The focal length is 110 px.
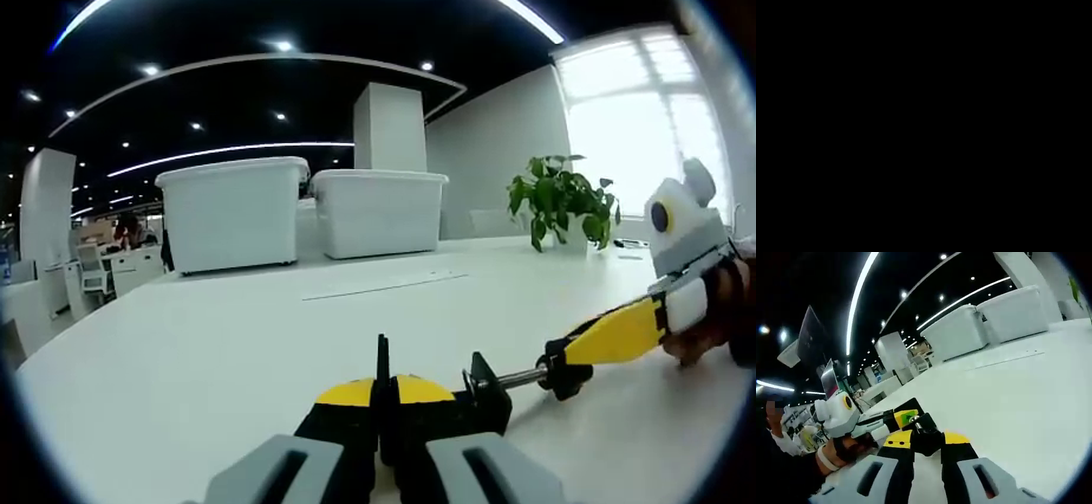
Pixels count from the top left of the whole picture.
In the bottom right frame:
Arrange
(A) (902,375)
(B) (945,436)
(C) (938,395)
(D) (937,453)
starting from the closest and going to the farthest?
(B) (945,436) → (D) (937,453) → (C) (938,395) → (A) (902,375)

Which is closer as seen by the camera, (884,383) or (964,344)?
(964,344)

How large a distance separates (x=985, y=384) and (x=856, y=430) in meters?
0.271

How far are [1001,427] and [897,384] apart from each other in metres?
2.152

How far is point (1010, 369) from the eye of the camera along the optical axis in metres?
0.218

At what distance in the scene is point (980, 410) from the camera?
0.158 metres

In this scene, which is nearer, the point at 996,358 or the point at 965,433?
the point at 965,433

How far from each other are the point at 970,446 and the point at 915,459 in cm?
9.0

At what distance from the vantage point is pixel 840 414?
0.421 feet

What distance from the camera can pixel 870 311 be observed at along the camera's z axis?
8.410 ft

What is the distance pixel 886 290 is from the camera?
79.89 inches

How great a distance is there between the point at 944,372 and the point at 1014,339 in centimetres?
42.5

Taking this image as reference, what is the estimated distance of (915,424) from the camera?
152mm

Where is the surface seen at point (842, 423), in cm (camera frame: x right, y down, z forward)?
(-13.9, 7.2, 12.5)

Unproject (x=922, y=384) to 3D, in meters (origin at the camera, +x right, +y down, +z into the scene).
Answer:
(-0.031, 0.025, 0.502)

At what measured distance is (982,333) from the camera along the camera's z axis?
1.928ft

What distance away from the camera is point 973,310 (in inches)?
20.63
